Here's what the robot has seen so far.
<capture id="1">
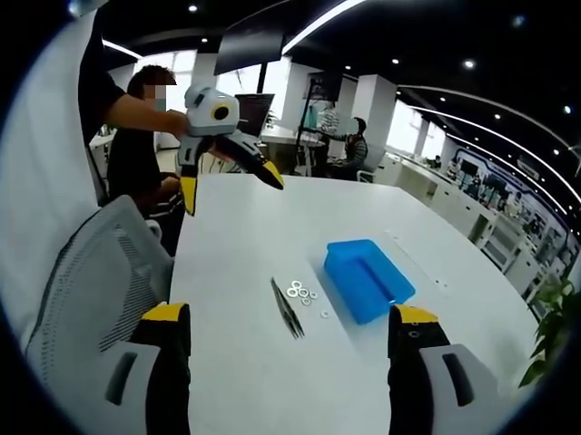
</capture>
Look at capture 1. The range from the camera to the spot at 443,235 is sixty-four centimetres.
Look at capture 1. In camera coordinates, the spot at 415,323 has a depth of seven centimetres.
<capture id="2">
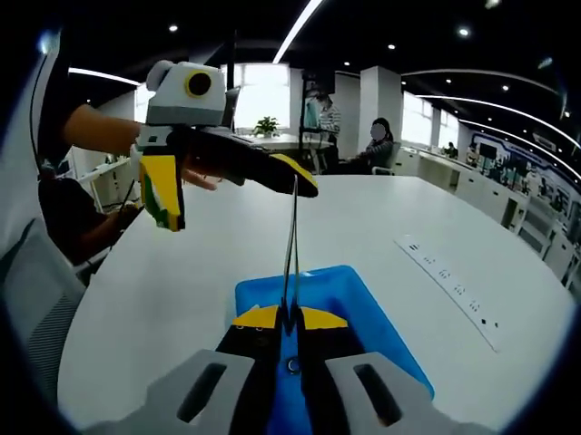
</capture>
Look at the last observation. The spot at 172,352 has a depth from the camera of thirteen centimetres.
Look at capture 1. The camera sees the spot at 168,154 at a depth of three hundred thirty-three centimetres.
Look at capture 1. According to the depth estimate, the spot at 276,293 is thirty-one centimetres from the camera.
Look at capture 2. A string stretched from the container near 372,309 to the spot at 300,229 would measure twenty-three centimetres.
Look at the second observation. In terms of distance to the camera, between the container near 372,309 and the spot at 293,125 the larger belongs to the spot at 293,125.
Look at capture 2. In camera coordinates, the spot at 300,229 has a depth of thirty-six centimetres.
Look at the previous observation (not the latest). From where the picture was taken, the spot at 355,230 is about fifty-three centimetres away.
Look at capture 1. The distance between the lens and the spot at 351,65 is three hundred thirteen centimetres.
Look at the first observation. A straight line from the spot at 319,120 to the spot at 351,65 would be two hundred ninety-nine centimetres long.
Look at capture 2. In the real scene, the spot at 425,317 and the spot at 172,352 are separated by twenty-nine centimetres, point to point.
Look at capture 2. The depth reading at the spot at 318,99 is one hundred fifty-nine centimetres.
